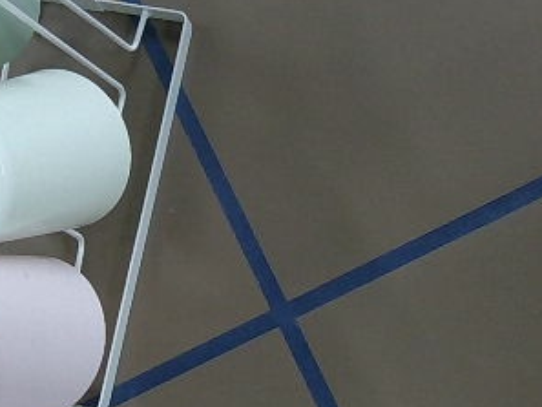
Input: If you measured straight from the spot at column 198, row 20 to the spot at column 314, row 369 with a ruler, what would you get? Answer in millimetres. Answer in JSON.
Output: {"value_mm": 207}
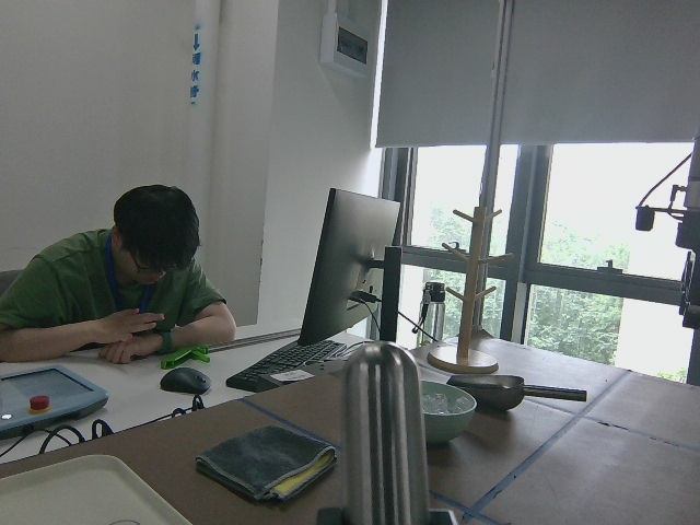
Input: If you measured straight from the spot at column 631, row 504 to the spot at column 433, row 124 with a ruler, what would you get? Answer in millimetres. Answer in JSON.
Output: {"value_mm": 2511}
